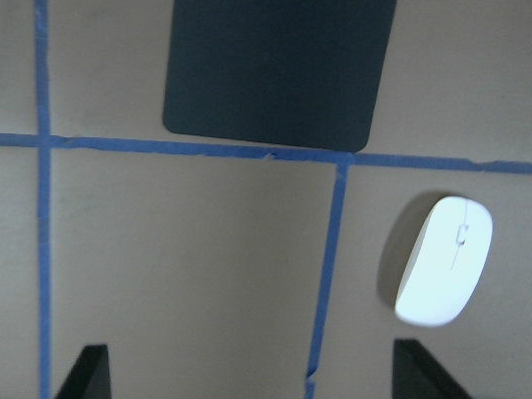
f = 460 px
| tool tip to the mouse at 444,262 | 0.274 m. |
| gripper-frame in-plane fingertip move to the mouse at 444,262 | Right by 0.173 m, down by 0.025 m. |
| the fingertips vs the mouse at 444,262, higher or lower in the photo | Lower. |
